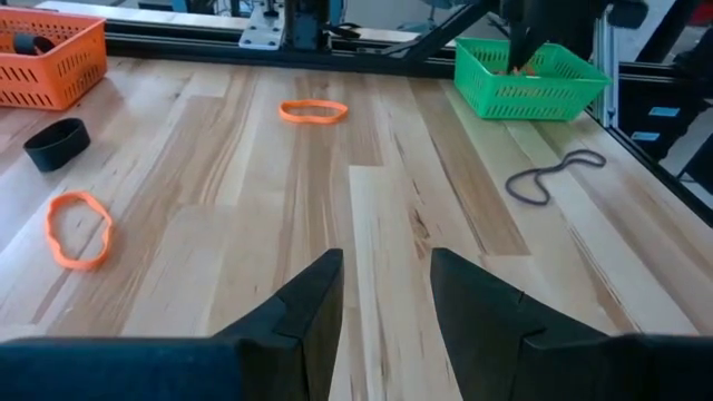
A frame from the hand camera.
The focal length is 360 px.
Compute the lateral displacement of the orange basket at (46,79) from the center of the fingertips. Answer: left by 11 inches
Determine the left-right offset of the green basket at (550,95) from the fingertips. Answer: right by 8 inches
How far ahead, along the approach direction, is the orange basket at (46,79) from the gripper fingers? Answer: approximately 9 inches
Along the tool's pointing axis, how far past the tip is the green basket at (550,95)? Answer: approximately 13 inches
For the orange basket at (46,79), give the up-or-down offset from the gripper's boresight in the wrist image. Answer: up by 2 inches
